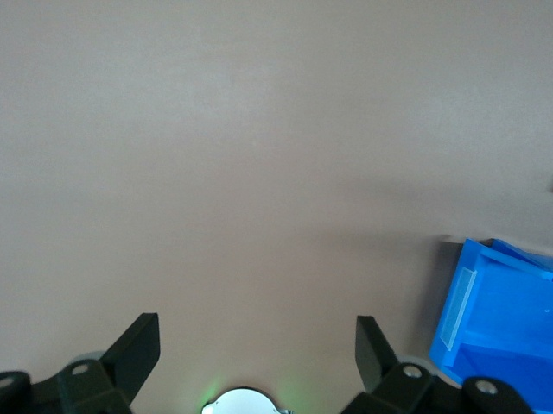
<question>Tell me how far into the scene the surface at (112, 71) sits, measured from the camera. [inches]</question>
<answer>22.5 in</answer>
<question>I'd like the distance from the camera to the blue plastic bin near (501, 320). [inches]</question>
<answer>24.6 in</answer>
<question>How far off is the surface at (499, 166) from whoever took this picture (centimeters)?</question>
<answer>56.8 cm</answer>
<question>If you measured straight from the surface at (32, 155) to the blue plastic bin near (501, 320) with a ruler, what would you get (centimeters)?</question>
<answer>92.9 cm</answer>
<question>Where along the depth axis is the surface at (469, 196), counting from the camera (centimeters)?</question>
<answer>58.2 cm</answer>
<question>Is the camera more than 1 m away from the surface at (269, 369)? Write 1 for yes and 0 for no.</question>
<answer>0</answer>
